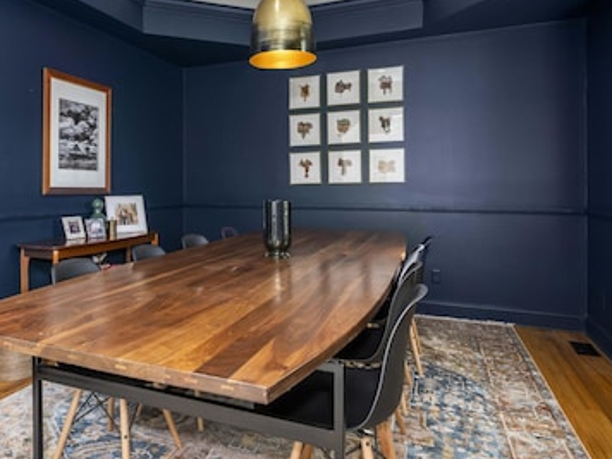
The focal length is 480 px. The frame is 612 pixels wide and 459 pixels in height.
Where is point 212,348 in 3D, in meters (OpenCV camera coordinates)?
(-0.24, 0.29, 1.19)

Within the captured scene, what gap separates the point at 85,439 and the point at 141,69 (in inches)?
136

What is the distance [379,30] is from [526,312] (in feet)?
8.91

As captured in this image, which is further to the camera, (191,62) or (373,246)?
(191,62)

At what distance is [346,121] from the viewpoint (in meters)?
4.73

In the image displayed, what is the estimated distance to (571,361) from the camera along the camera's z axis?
3.60 meters

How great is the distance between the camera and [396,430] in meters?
2.44

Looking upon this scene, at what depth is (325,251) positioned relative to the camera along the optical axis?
9.48 ft

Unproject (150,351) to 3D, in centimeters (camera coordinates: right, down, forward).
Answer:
(-38, 29, 114)

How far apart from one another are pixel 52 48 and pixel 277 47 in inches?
77.5

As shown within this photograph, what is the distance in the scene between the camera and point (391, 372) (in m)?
1.47

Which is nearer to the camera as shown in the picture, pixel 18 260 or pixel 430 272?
pixel 18 260

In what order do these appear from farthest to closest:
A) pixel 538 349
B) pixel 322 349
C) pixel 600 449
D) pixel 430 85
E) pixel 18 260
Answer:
pixel 430 85
pixel 538 349
pixel 18 260
pixel 600 449
pixel 322 349

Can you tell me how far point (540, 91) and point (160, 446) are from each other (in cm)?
396

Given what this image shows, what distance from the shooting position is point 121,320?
1.38 meters

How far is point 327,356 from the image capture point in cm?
121

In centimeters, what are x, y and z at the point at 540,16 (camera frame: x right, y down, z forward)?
(182, -170, 405)

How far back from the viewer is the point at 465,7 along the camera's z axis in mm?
3807

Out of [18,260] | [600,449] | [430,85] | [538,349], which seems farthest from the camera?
[430,85]

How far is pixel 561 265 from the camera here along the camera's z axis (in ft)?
14.4

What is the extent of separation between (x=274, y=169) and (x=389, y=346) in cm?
375

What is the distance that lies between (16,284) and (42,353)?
2.42 m

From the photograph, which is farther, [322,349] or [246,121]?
[246,121]
